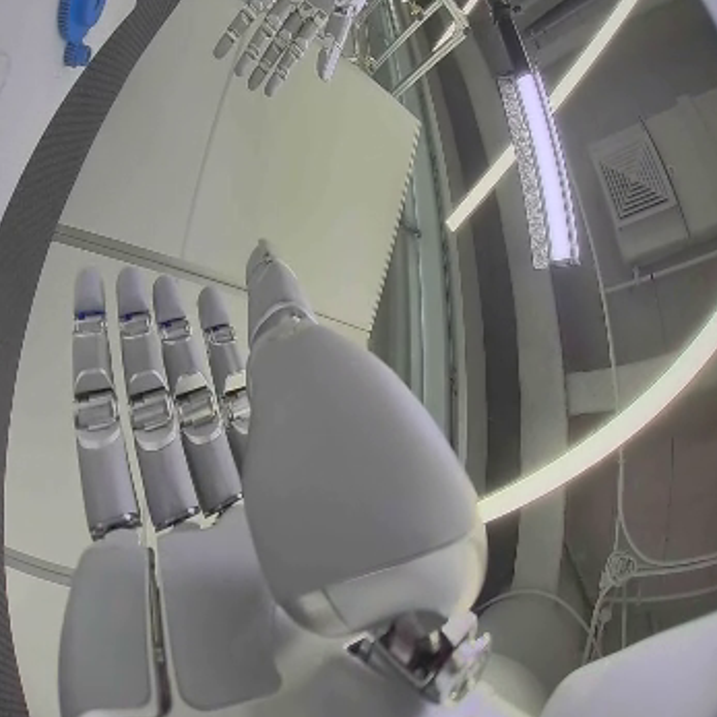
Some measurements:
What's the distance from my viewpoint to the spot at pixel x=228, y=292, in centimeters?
92.9 centimeters.
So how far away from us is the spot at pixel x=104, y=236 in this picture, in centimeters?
63.5 centimeters.
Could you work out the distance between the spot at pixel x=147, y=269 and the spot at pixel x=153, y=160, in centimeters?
31.5 centimeters.
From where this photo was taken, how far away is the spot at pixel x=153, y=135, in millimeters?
651 millimeters.
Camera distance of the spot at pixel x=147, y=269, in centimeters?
74.4 centimeters.
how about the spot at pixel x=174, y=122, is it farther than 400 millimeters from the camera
Yes.
